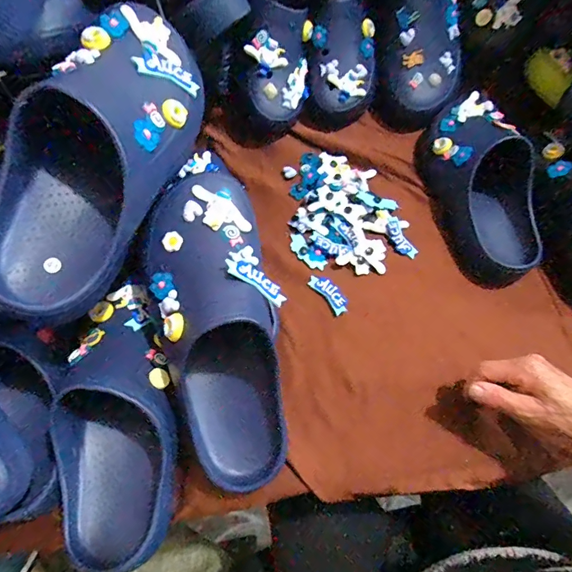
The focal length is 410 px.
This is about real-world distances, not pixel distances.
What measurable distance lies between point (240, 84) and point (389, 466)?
0.530 metres

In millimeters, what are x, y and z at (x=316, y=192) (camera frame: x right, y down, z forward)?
(42, -126, 572)

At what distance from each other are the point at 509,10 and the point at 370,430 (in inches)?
23.15

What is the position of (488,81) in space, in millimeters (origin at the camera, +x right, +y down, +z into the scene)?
(329, -330, 688)

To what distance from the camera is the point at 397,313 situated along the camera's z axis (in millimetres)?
511

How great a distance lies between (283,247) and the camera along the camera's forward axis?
0.550 meters

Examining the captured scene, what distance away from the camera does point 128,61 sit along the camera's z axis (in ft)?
1.230

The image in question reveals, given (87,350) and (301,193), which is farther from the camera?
(301,193)

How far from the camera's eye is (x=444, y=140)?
1.855 feet

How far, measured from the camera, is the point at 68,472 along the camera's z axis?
0.388 m

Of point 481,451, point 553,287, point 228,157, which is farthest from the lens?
point 228,157

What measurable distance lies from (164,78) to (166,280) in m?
0.184

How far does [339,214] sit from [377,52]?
0.254m

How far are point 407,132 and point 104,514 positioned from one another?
62.2 cm

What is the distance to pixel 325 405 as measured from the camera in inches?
18.13

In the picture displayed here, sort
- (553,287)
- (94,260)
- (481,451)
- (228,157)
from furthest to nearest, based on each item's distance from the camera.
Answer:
1. (228,157)
2. (553,287)
3. (481,451)
4. (94,260)

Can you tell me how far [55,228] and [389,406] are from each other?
381 mm

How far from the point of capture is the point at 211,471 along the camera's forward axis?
387 mm

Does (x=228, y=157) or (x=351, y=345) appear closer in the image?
(x=351, y=345)

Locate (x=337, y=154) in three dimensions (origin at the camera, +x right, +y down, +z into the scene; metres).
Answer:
(0.076, -0.192, 0.617)

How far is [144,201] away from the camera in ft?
1.263

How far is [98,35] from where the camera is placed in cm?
37.0

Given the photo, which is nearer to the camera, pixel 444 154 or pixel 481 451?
pixel 481 451
